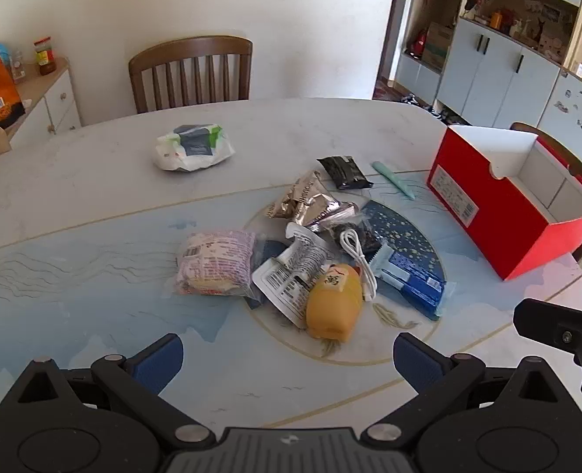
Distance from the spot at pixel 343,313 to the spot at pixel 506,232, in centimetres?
That's roughly 25.5 centimetres.
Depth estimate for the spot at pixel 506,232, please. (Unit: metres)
0.351 metres or so.
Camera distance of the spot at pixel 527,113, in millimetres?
The depth is 1688 millimetres.
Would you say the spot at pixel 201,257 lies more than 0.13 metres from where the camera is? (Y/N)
Y
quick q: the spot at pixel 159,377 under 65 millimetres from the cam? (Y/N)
N
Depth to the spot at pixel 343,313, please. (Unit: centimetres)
27.0 centimetres, roughly.
